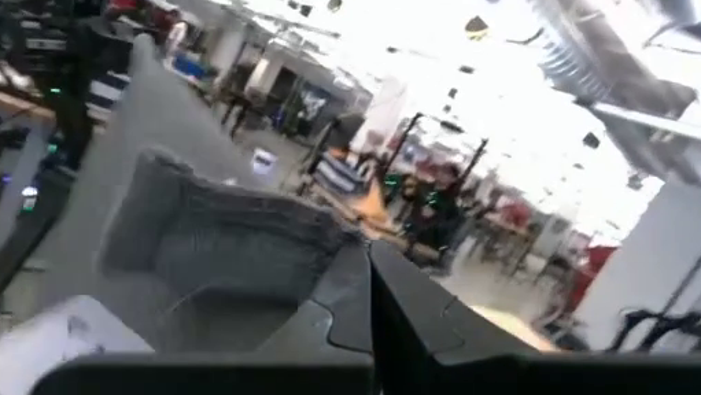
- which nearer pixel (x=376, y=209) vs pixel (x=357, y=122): pixel (x=376, y=209)
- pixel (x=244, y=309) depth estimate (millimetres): 126
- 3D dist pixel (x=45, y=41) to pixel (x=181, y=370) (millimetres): 528
